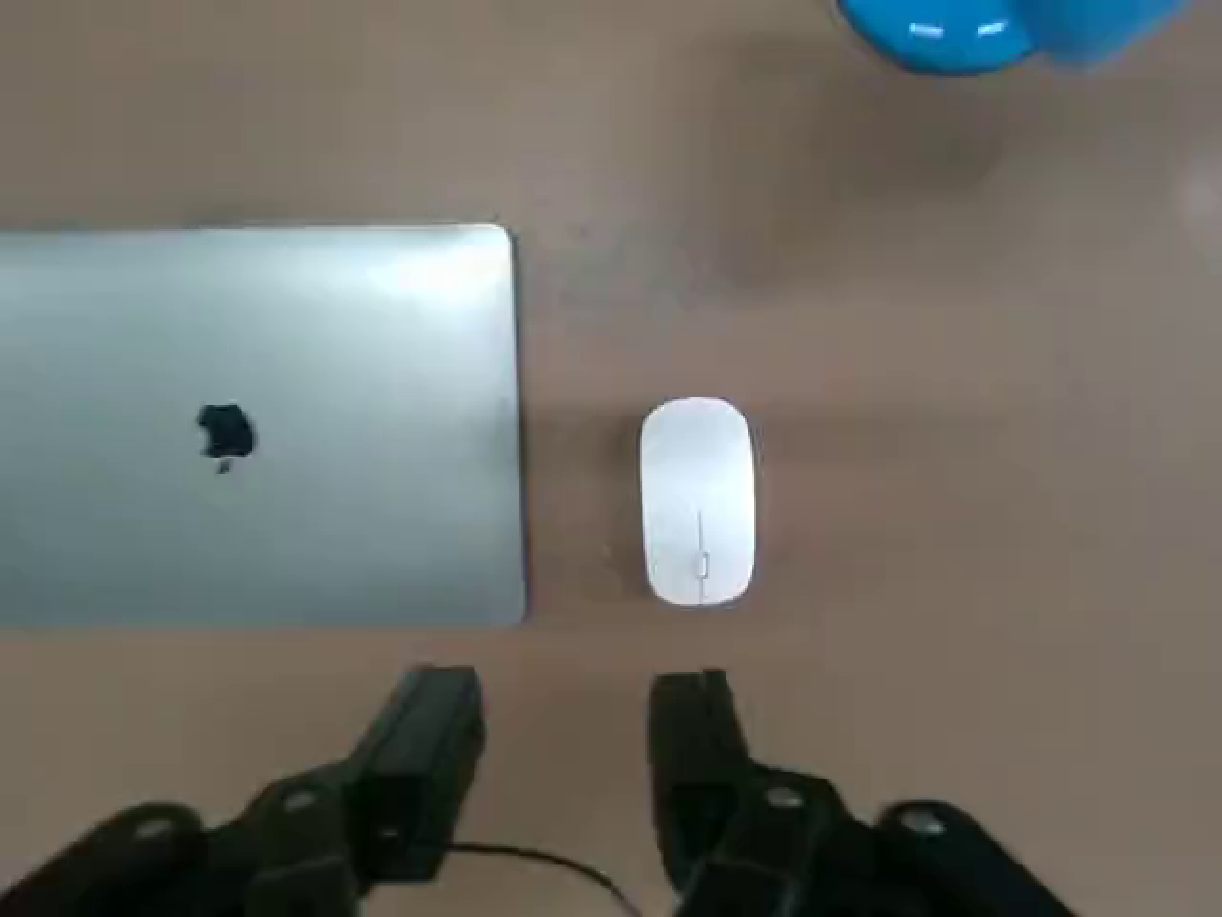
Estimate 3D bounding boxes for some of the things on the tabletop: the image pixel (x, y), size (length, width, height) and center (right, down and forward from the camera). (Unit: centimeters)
1. white computer mouse: [695, 455], [11.0, 5.7, 1.7], [4.5, 2.3, 39.1] cm

